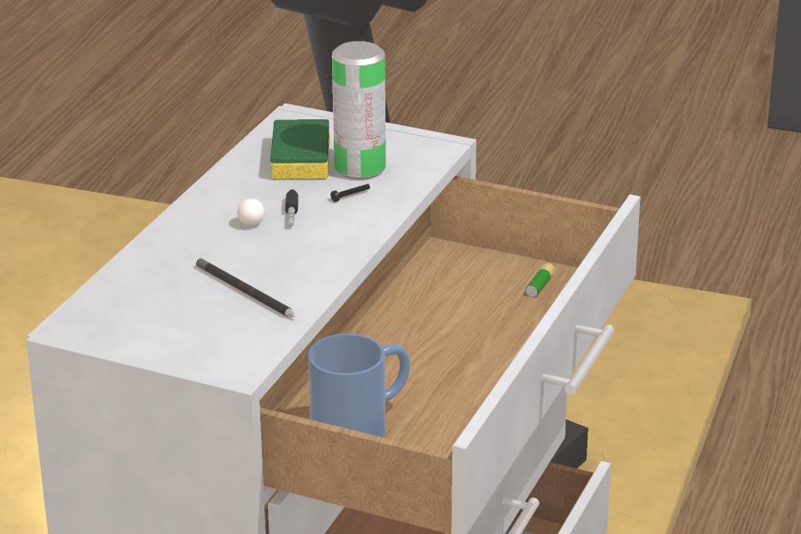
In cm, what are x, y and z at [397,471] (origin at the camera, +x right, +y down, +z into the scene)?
(-0.3, 17.6, 177.8)

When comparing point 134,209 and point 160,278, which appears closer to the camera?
point 160,278

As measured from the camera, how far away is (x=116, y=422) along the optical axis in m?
1.853

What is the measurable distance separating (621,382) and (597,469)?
0.365 meters

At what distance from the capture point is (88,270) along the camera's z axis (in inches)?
113.38

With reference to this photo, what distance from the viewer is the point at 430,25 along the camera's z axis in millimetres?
5409

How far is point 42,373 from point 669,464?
90.5cm

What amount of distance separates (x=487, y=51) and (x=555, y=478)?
3.050m

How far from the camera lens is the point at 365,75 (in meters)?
2.050

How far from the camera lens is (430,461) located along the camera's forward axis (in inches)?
69.21

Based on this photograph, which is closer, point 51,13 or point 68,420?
point 68,420

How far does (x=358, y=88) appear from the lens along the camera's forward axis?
2.056 metres

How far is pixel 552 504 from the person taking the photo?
2340 mm

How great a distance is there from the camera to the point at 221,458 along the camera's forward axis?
1821mm

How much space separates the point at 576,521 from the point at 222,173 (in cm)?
52.7

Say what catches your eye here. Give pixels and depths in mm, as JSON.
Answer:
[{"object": "plug", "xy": [291, 206], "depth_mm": 2043}, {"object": "sponge", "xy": [299, 149], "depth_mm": 2114}]

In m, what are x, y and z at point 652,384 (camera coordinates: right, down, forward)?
(0.321, 0.149, 2.628)

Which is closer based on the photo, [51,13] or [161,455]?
[161,455]
